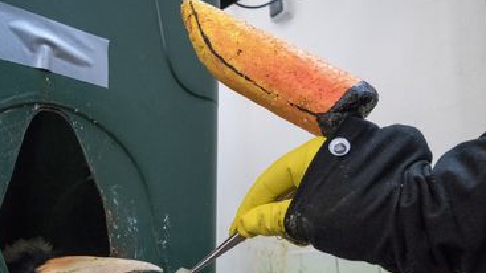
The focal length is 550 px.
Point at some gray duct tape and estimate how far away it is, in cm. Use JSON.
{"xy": [32, 40], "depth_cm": 55.0}
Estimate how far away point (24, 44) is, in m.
0.545
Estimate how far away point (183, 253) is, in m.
0.669
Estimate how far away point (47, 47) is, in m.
0.559
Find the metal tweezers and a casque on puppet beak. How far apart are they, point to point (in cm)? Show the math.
Metal tweezers: pixel (215, 255), depth ≈ 65.2 cm
Casque on puppet beak: pixel (274, 70), depth ≈ 49.4 cm
Gap in the image plane ≈ 18.6 cm
Depth gap = 65.2 - 49.4 = 15.8 cm
Straight-line distance = √(gap in the image plane² + depth gap²) = √(18.6² + 15.8²) = 24.4 cm
